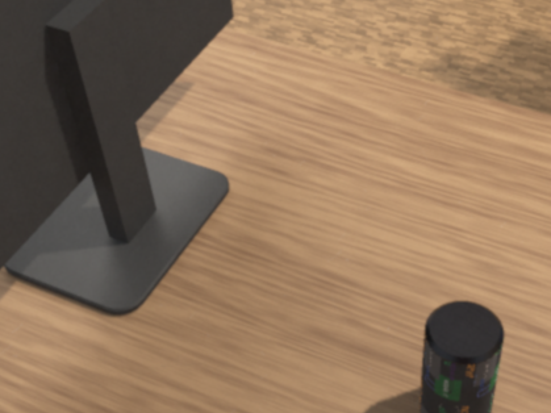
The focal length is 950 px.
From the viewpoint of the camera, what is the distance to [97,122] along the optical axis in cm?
90.8

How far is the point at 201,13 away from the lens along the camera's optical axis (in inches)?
42.21

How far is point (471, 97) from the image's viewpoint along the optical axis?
116.7 cm

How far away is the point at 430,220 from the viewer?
1028 mm

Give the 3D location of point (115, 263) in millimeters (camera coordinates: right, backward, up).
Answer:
(-167, -1004, -60)

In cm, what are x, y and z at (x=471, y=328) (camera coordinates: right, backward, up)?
(16.2, -77.4, -10.0)

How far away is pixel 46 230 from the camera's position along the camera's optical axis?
1.045 metres

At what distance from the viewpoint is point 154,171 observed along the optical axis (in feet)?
3.605

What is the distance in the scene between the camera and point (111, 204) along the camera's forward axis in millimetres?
986

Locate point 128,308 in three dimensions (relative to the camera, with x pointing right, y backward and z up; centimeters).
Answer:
(-14.7, -96.3, -10.2)

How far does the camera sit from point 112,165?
37.42 inches

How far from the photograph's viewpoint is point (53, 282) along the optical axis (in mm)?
993
